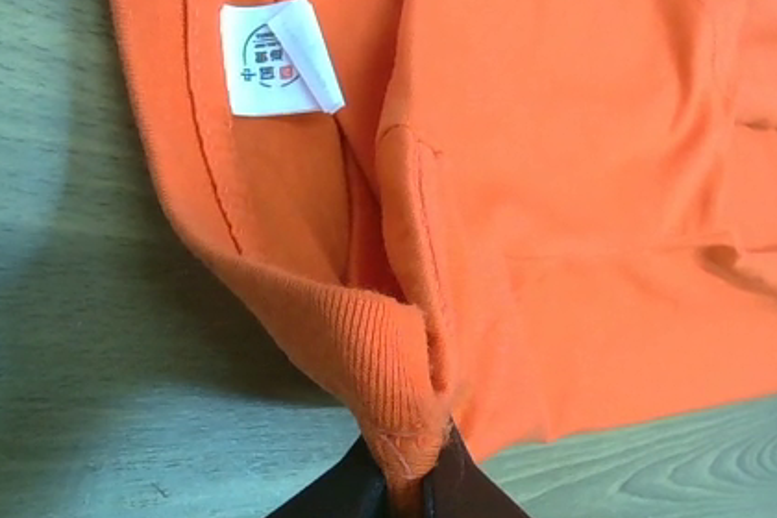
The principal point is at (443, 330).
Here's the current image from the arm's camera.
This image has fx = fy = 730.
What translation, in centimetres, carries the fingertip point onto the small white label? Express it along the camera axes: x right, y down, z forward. [-3.4, -7.9, 2.4]
